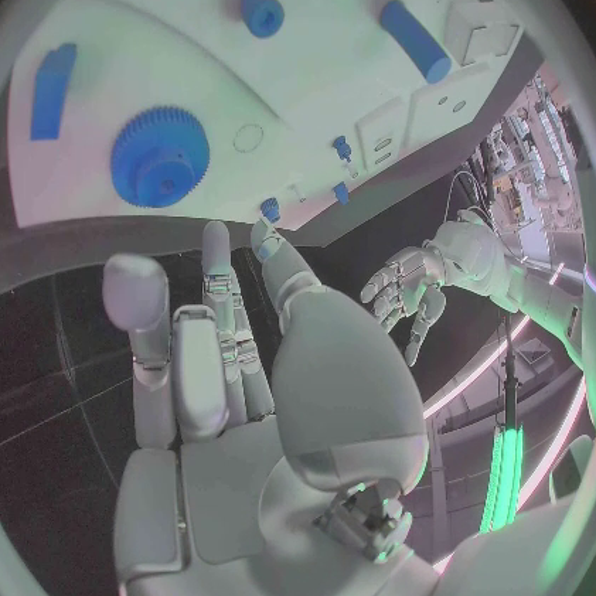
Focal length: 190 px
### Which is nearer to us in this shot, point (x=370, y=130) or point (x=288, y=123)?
point (x=288, y=123)

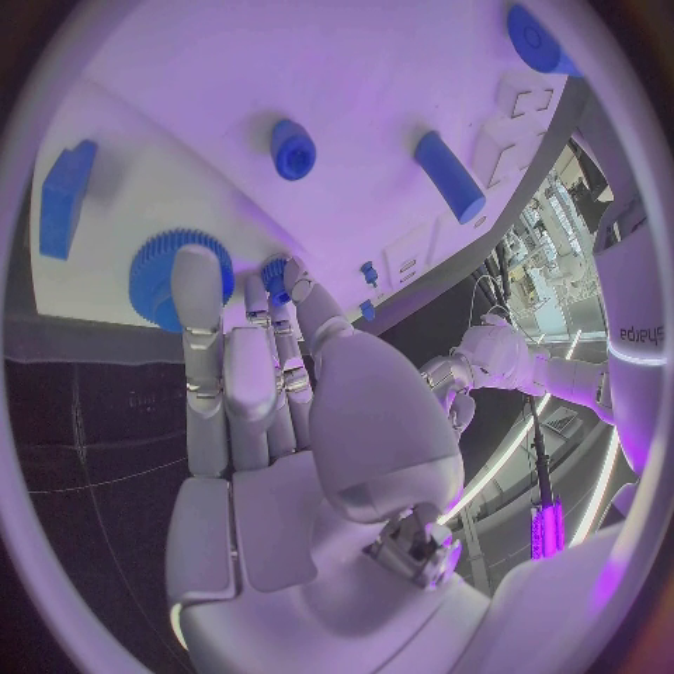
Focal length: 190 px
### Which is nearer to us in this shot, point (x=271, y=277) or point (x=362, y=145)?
point (x=362, y=145)

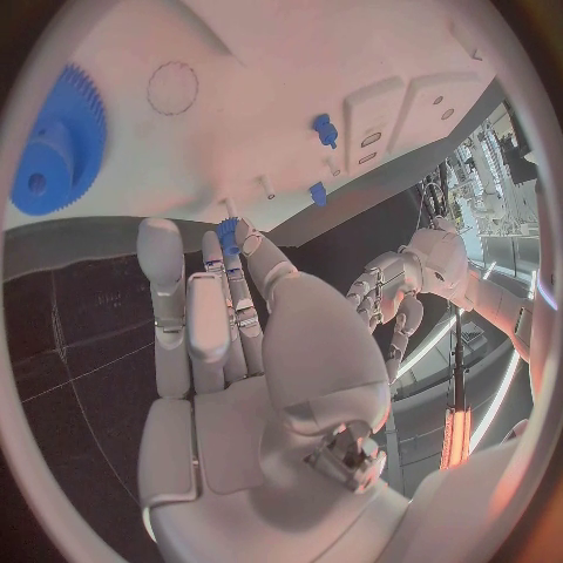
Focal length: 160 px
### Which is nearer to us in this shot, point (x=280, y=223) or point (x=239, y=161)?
point (x=239, y=161)

